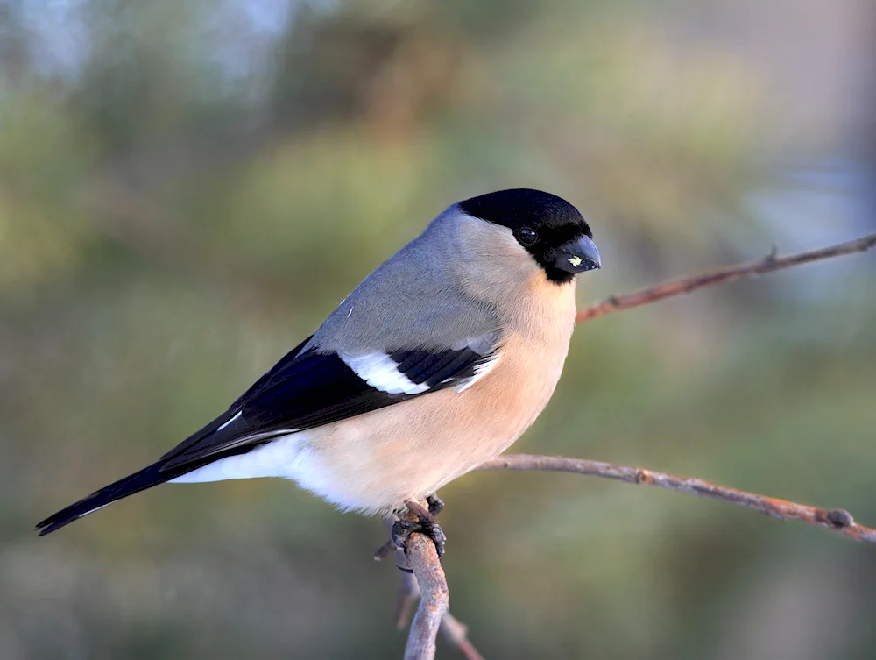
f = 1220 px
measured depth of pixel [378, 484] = 29.8 centimetres.
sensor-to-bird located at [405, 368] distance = 30.0 centimetres.
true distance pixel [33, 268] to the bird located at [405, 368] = 12.9 centimetres.
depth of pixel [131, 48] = 37.9 centimetres.
